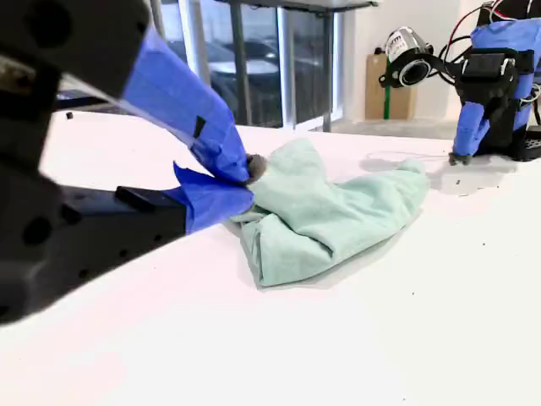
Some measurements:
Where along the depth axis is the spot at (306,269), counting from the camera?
roughly 21.0 centimetres

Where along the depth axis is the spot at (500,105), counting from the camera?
roughly 38.0 centimetres

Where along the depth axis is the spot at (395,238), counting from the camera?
roughly 26.3 centimetres

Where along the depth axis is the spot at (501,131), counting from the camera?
roughly 42.9 centimetres

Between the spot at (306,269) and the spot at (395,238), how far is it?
roughly 8.6 centimetres

